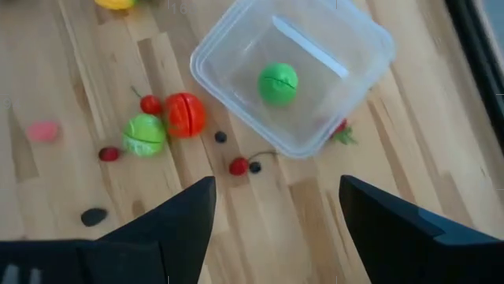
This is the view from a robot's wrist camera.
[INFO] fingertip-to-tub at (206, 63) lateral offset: 7.8 cm to the left.
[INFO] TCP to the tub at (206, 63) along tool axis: 26.2 cm.
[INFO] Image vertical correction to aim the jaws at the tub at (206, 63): Up.
